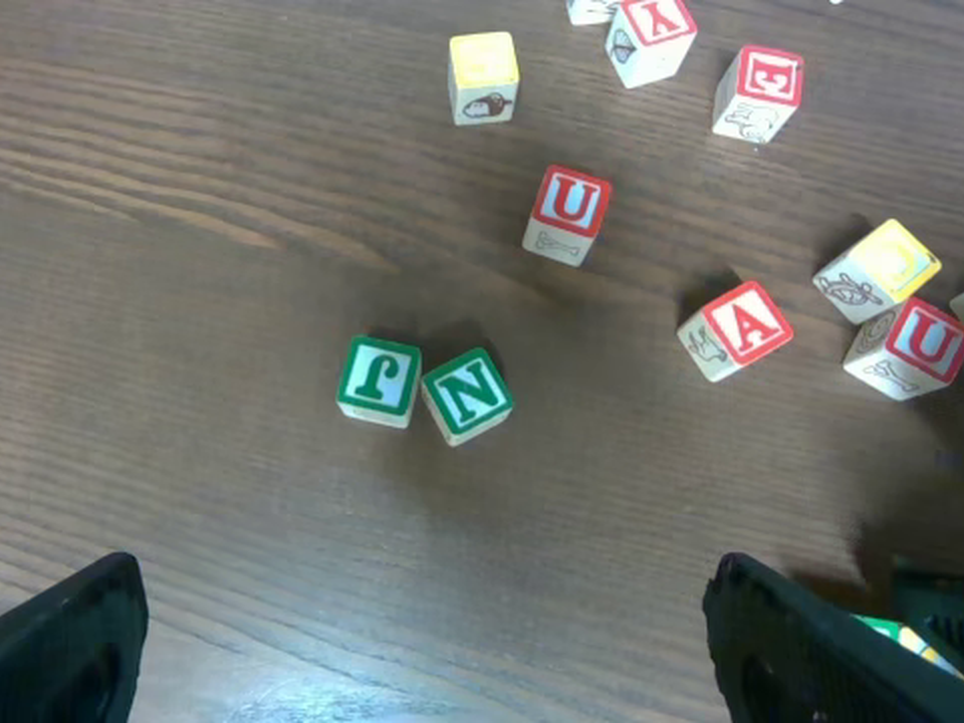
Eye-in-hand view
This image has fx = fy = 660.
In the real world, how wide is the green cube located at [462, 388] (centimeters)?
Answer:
3.1 centimeters
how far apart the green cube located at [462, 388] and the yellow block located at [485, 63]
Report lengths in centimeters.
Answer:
16.0 centimeters
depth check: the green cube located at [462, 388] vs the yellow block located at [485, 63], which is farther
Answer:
The yellow block
